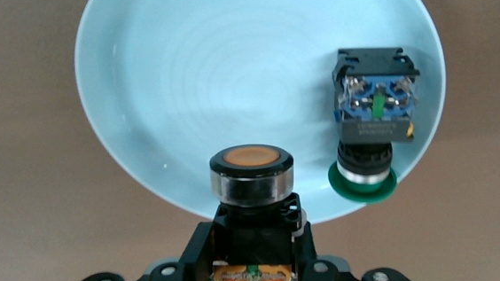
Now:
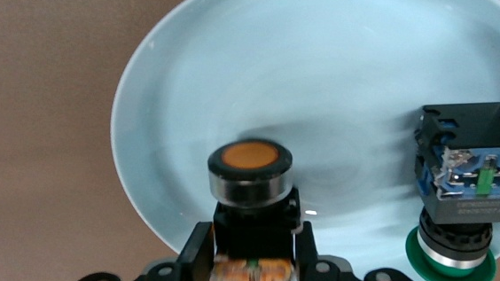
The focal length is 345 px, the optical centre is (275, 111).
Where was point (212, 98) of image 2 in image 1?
[163, 40]
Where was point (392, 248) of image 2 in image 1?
[321, 179]
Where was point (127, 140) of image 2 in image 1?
[89, 73]
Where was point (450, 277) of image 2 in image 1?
[363, 194]
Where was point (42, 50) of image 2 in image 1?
out of view
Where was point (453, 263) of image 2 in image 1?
[363, 180]
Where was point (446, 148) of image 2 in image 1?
[345, 76]
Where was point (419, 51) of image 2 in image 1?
[331, 1]
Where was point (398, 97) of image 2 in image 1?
[317, 41]
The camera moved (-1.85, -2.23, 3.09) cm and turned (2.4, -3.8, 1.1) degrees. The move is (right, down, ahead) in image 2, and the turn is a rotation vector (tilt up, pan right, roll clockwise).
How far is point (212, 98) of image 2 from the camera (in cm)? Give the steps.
Same point in image 1: (163, 40)
Lens distortion: small
Corrected for the turn = (163, 40) rotated by (-2.4, 3.8, -1.1) degrees = (187, 58)
Shift in y = 58 - 98 = -40 px
Pixels from centre = 58 - 111 = -53 px
Depth = (focal length · move down - pixels from centre · move ahead) / shift = (345 · (-2.23) - (-53) · 3.09) / (-40) = (-769.35 - (-163.77)) / (-40) = -605.58 / (-40) = 15.1 cm
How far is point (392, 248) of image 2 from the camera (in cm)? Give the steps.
Same point in image 1: (321, 179)
Lens distortion: small
Corrected for the turn = (321, 179) rotated by (-2.4, 3.8, -1.1) degrees = (347, 194)
Shift in y = 194 - 248 = -54 px
Pixels from centre = 194 - 111 = 83 px
Depth = (focal length · move down - pixels from centre · move ahead) / shift = (345 · (-2.23) - 83 · 3.09) / (-54) = (-769.35 - 256.47) / (-54) = -1025.82 / (-54) = 19.0 cm
